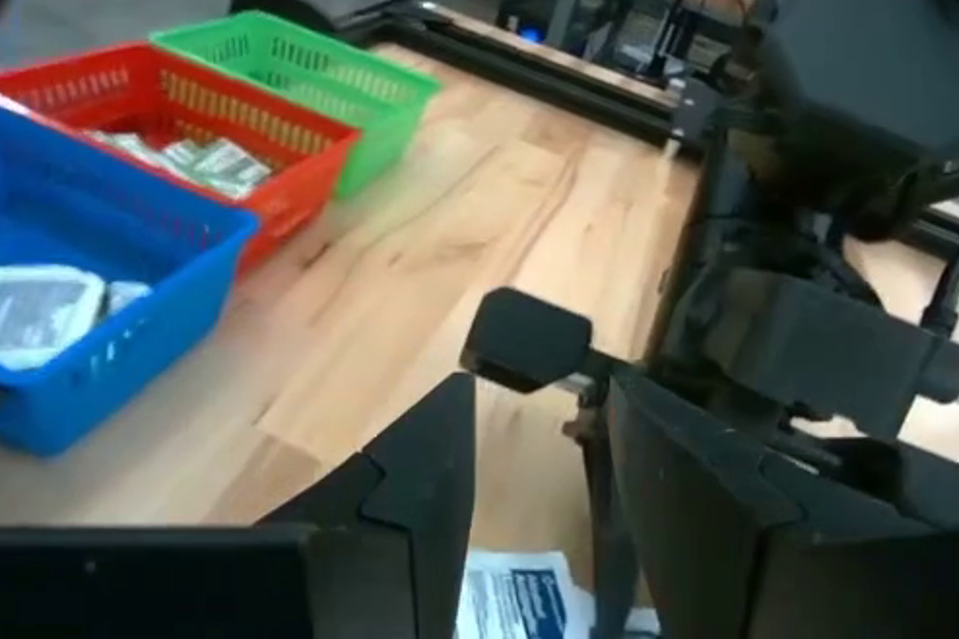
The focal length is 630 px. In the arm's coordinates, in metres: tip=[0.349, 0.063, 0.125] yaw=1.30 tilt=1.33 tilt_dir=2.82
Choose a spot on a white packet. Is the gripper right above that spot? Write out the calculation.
White packet: pixel (26, 309)
Spot straight below the gripper: below the image
Gap right in the image: about -0.176 m
Gap up in the image: about 0.118 m
Image right, in the arm's axes = (cos(yaw), sin(yaw)) = (cos(1.30), sin(1.30)) = (0.267, 0.964)
Image up, in the arm's axes = (-sin(yaw), cos(yaw)) = (-0.964, 0.267)
Move = gap right * image right + gap up * image up = -0.176 * (0.267, 0.964) + 0.118 * (-0.964, 0.267) = (-0.161, -0.138) m
New position = tip + move = (0.349, 0.063) + (-0.161, -0.138) = (0.188, -0.075) m
Distance to move = sqrt((-0.161)^2 + (-0.138)^2) = 0.212 m
Lined up (within 0.02 m)? 0.212 >= 0.02, so no
